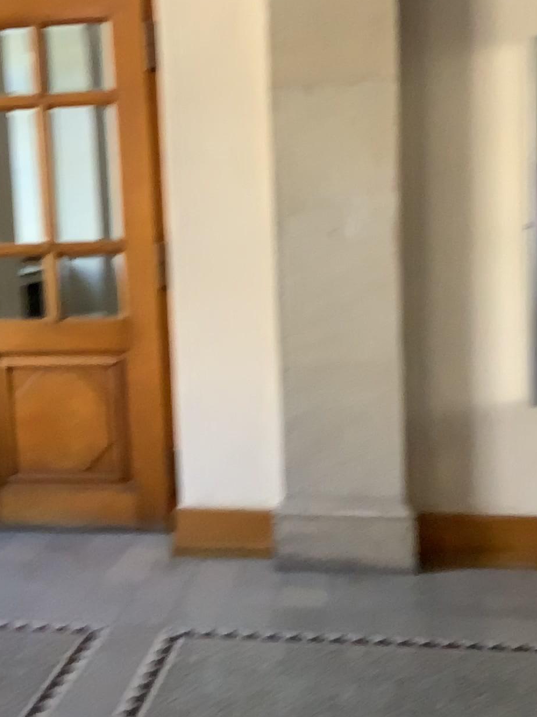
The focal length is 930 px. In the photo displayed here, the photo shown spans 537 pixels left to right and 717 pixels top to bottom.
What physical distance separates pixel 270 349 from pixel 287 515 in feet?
2.38

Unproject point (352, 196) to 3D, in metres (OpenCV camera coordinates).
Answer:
(0.35, -0.68, 3.89)

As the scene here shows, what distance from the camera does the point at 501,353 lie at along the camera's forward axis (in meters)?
3.92

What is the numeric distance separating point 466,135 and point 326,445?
4.71 ft

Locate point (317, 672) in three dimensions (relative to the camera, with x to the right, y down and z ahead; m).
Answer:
(0.17, 1.07, 3.27)

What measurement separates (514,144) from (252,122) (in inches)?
42.5

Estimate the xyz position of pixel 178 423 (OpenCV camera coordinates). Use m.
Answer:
(-0.41, 0.29, 4.26)

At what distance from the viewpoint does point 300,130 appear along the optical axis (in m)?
3.83

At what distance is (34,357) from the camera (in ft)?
15.0

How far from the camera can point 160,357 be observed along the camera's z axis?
446 cm

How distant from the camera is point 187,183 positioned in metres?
4.07

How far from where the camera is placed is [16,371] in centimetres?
460

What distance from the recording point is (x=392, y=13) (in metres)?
3.80

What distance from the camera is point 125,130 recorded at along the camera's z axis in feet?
14.2

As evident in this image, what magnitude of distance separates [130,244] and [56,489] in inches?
50.4

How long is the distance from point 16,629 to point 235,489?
1.11m

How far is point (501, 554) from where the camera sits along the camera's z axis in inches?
162
